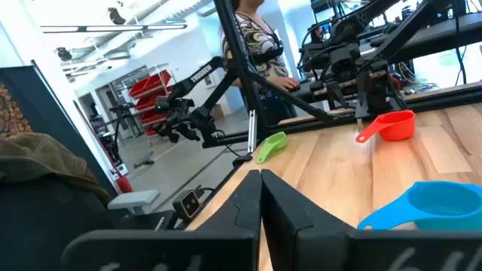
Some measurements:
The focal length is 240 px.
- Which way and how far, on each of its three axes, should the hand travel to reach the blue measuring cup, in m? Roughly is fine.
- right: 0.25m, down: 0.13m, forward: 0.16m
